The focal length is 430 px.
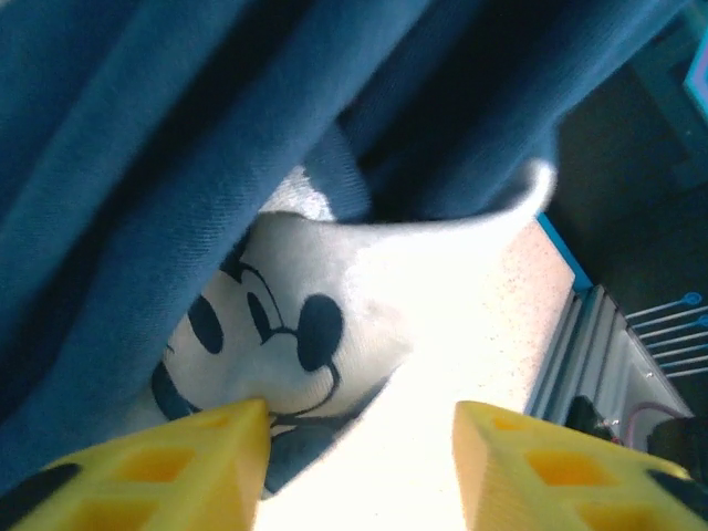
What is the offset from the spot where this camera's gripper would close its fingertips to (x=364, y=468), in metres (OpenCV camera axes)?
(0.006, 0.098, 0.185)

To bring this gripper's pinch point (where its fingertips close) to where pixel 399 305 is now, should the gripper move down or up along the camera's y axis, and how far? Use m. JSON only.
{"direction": "up", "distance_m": 0.026}

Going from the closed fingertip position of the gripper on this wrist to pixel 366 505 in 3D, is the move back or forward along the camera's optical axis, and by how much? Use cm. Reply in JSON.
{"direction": "forward", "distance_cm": 17.6}

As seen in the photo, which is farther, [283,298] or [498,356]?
[498,356]

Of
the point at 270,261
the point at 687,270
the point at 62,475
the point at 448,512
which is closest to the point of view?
the point at 62,475

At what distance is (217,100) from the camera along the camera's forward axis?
0.071 meters

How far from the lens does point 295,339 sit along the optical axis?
0.278 ft

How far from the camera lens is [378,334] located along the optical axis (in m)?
0.083

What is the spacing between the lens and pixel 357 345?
0.268 feet

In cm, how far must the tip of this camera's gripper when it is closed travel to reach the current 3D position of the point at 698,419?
36.2

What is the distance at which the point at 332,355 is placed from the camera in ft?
0.267

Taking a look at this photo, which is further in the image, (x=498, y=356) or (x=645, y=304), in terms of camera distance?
(x=645, y=304)

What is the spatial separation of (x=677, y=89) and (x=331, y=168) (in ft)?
1.822

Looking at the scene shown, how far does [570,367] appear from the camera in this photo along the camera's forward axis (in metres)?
0.482

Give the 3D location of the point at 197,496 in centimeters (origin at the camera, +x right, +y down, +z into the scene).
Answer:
(-2.2, 3.2, 5.9)

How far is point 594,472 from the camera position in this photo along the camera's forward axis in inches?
2.62

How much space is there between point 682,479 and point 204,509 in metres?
0.068

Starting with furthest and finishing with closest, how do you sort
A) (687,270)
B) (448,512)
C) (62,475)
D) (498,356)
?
(687,270) > (498,356) > (448,512) > (62,475)

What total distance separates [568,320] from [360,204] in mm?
533

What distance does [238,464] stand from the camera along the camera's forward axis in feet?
0.247

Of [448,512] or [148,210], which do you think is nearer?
[148,210]

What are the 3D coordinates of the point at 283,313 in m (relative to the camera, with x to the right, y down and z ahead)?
(-0.014, 0.010, 0.085)

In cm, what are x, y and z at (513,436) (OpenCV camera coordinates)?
(2.7, 2.9, 7.2)

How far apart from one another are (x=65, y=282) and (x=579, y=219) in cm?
62.3

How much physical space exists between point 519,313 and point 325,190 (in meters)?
0.425

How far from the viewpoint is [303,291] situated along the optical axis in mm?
81

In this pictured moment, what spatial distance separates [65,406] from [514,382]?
1.285 feet
